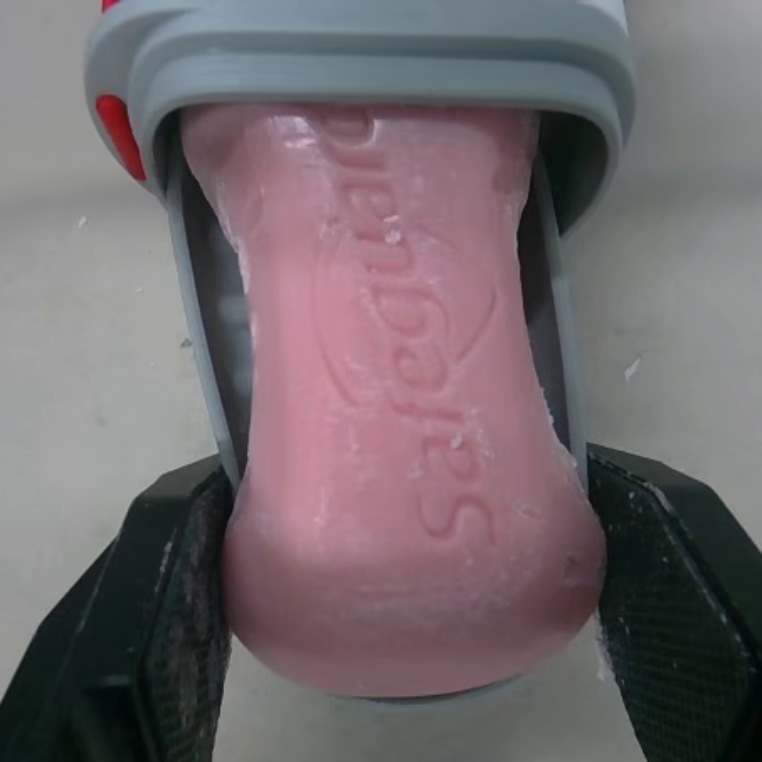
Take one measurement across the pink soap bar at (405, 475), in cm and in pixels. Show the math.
Physical size ~ 6.7 cm
Edge pixels: (372, 108), (426, 693)
Size in the image = sqrt((426 - 372)**2 + (693 - 108)**2) = 587 px
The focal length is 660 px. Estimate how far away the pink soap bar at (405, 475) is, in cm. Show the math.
Depth = focal length * physical size / size in the image = 660 * 6.7 / 587 = 7.5 cm
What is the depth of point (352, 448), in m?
0.07
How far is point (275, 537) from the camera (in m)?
0.07
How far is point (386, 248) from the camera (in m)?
0.08
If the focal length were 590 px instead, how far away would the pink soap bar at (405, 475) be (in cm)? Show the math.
Depth = focal length * physical size / size in the image = 590 * 6.7 / 587 = 6.7 cm
